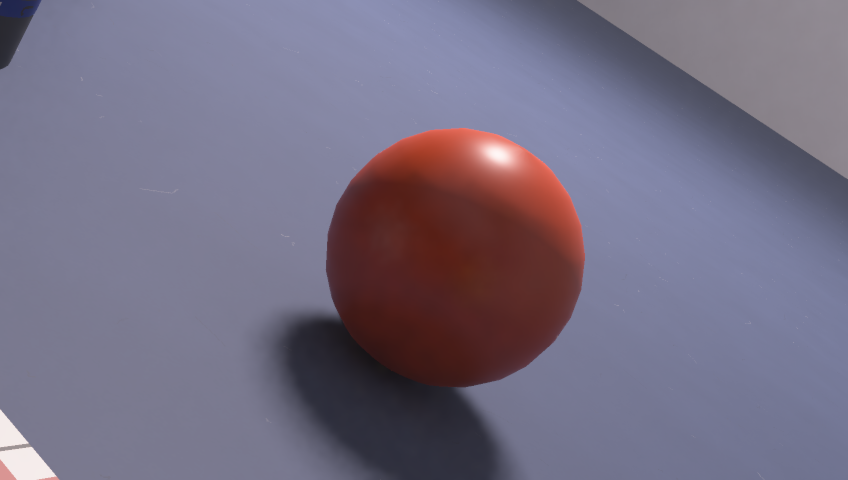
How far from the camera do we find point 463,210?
0.23m

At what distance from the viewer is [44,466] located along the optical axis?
113mm

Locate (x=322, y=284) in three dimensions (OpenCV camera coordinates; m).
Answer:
(-0.025, 0.011, 0.283)

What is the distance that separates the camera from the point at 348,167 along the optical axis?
15.41 inches

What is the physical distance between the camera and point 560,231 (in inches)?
9.42

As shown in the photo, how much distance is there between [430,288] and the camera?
0.23 m

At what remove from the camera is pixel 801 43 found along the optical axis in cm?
322.9

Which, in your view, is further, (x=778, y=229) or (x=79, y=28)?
(x=778, y=229)

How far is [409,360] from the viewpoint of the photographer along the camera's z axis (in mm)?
241

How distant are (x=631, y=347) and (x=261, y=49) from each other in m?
0.20

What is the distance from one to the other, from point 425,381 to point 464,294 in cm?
2.9

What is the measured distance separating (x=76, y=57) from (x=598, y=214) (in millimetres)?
308

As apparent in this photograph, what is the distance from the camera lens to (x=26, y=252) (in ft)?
0.70

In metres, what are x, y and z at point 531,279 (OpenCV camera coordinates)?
(0.021, 0.008, 0.233)

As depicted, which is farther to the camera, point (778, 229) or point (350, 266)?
point (778, 229)

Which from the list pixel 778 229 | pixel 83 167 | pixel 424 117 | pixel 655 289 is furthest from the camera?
pixel 778 229

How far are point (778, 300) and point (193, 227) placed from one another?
459 millimetres

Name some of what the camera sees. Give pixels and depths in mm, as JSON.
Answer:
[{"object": "ball", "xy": [455, 257], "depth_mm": 229}]
